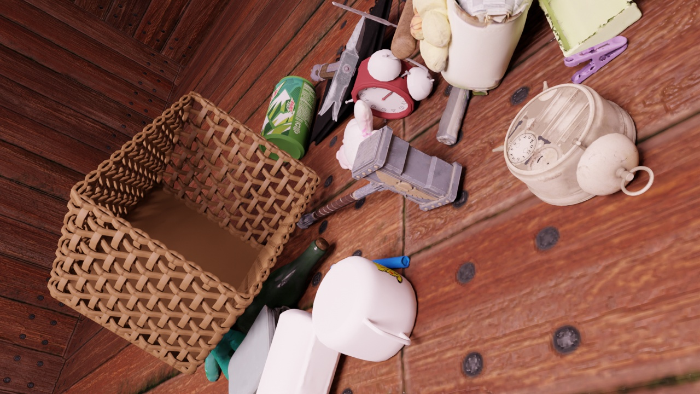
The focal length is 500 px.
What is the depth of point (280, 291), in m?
0.65
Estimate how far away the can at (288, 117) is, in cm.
91.2
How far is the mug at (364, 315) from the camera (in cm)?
49.1
